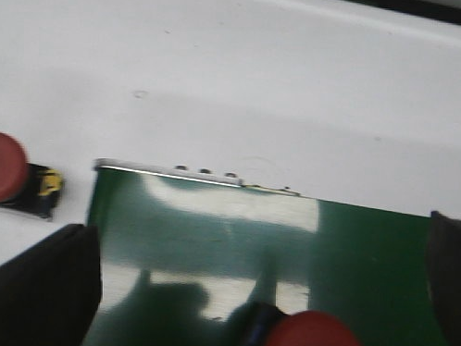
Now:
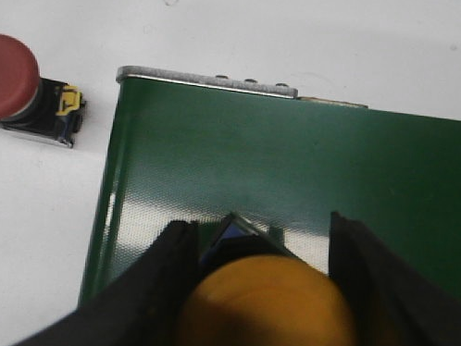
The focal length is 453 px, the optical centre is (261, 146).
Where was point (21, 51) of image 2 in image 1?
[13, 147]
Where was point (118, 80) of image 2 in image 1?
[93, 169]
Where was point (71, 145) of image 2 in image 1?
[50, 219]
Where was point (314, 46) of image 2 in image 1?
[263, 135]
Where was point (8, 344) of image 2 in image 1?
out of view
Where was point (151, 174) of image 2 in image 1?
[118, 250]
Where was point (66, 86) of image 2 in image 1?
[47, 170]
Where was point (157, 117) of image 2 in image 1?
[126, 202]
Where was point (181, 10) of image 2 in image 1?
[151, 102]
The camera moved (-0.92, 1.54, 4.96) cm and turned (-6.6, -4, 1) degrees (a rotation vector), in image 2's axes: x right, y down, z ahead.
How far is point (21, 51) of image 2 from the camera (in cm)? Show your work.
Same point in image 1: (13, 147)
Lens distortion: small
With the camera's turn undone = (13, 147) rotated by (6.6, 4, -1) degrees = (51, 99)
Parallax in y = 99 - 51 = 48 px
Pixels from centre = 99 - 146 = -47 px
Depth = (focal length · move down - pixels from centre · move ahead) / parallax = (453 · 1.54 - (-47) · 4.96) / 48 = (697.62 - (-233.12)) / 48 = 930.74 / 48 = 19.4 cm
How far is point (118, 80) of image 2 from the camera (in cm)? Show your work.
Same point in image 1: (93, 169)
Lens distortion: small
With the camera's turn undone = (93, 169) rotated by (6.6, 4, -1) degrees = (128, 119)
Parallax in y = 119 - 80 = 39 px
Pixels from centre = 119 - 146 = -27 px
Depth = (focal length · move down - pixels from centre · move ahead) / parallax = (453 · 1.54 - (-27) · 4.96) / 39 = (697.62 - (-133.92)) / 39 = 831.54 / 39 = 21.3 cm
